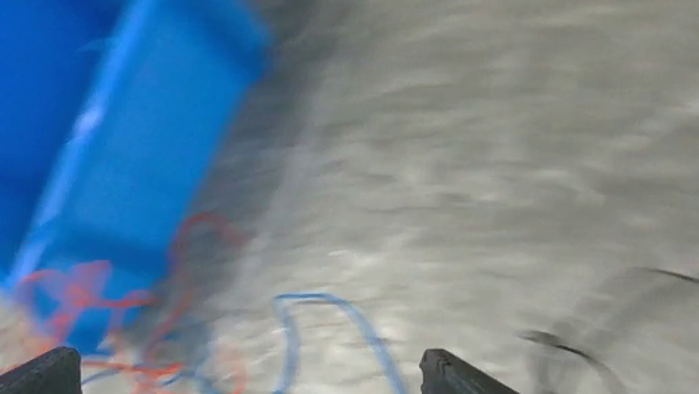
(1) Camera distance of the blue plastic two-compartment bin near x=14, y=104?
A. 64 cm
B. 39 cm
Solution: B
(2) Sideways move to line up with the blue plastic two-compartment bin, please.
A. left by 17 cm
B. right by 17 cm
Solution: A
